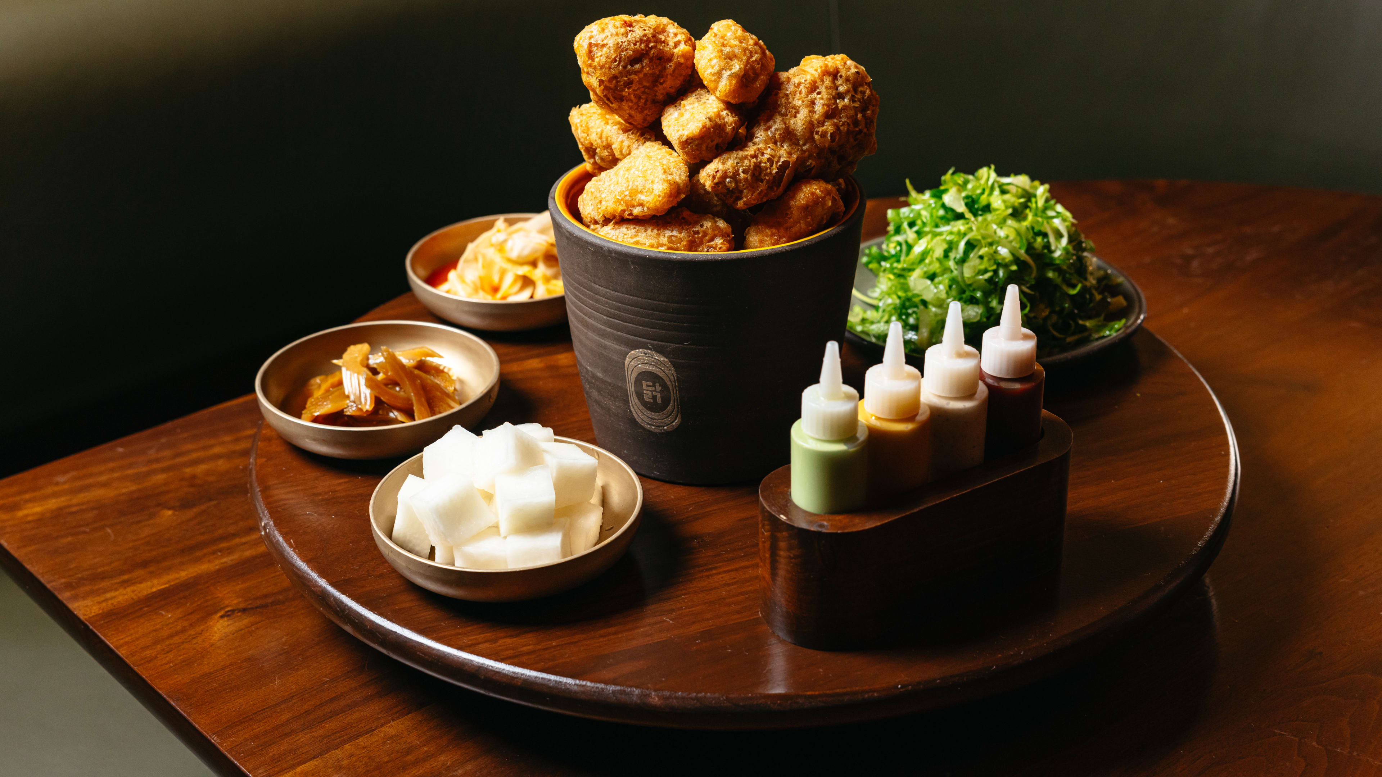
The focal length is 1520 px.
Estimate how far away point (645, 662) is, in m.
0.638
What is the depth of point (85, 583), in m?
0.785
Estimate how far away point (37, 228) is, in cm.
103.1
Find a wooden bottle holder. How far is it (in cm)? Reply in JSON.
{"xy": [914, 548], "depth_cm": 62.7}
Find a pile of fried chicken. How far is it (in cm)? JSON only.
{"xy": [715, 137], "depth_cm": 71.1}
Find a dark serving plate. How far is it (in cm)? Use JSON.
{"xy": [1049, 360], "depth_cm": 82.7}
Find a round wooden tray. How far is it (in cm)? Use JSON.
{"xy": [707, 566], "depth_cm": 70.4}
